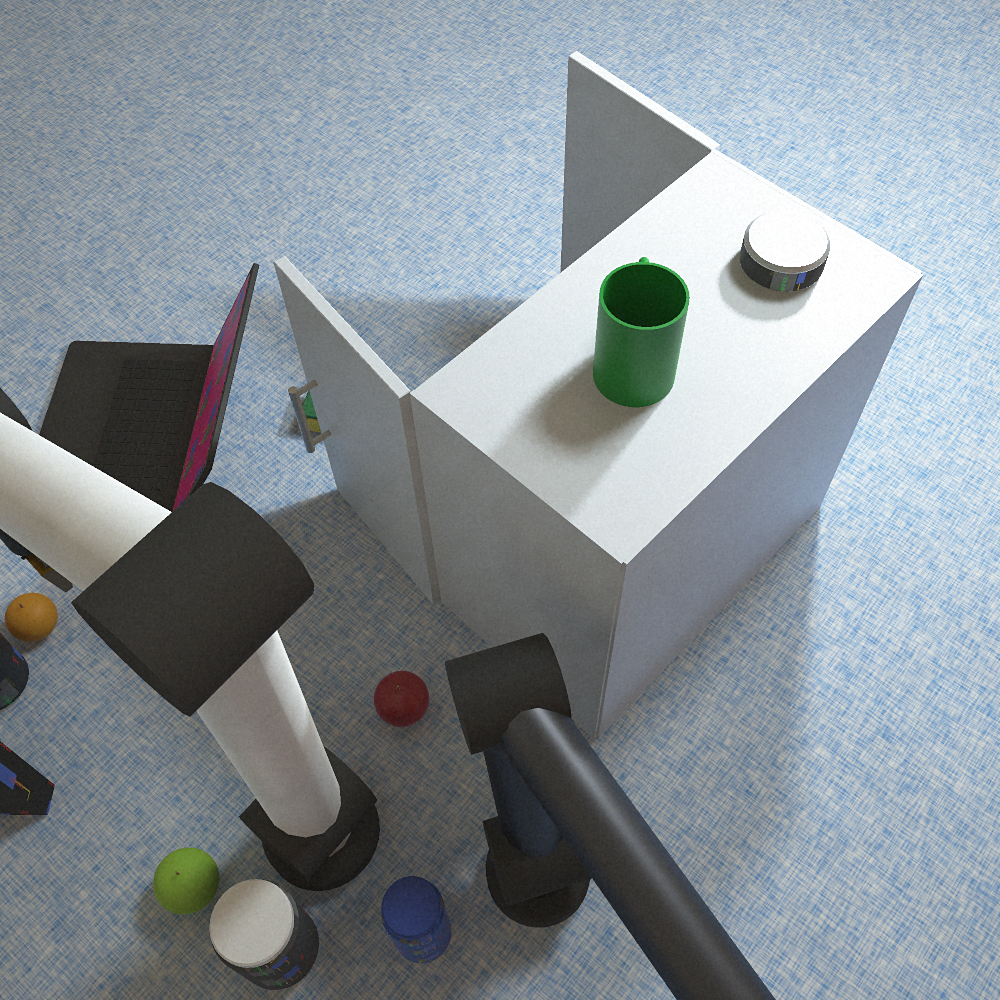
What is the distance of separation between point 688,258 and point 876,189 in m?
0.842

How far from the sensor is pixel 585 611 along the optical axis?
1064 millimetres

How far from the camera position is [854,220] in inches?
69.09

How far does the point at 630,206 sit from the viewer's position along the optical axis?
4.502 feet

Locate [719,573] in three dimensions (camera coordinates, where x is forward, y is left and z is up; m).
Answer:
(1.249, -0.252, -0.084)

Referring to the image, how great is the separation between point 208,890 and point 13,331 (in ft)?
3.090

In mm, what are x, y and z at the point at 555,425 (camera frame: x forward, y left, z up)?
(1009, -51, 69)

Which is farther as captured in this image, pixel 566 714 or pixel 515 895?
pixel 515 895

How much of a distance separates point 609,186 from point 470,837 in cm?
81.6

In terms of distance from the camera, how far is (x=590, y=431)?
1.004m

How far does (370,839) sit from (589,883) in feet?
0.826

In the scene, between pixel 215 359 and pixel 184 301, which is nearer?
pixel 215 359

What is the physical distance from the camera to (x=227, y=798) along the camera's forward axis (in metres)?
1.287

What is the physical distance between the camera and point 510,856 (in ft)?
3.581

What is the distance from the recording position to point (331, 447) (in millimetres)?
1386

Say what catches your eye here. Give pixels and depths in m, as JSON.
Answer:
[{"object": "laptop", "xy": [148, 407], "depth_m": 1.575}, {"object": "jar", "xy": [416, 919], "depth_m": 1.072}]

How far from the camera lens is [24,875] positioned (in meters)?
1.245

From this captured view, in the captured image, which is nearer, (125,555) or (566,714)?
(125,555)
